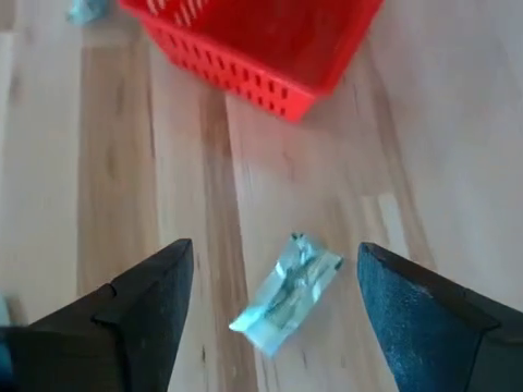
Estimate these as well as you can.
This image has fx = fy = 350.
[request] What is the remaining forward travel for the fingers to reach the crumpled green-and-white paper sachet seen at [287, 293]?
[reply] 56 millimeters.
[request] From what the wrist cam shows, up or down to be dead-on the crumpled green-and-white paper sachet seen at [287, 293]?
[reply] Down.
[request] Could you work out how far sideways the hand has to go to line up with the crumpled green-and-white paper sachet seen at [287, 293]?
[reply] 9 millimeters to the right.
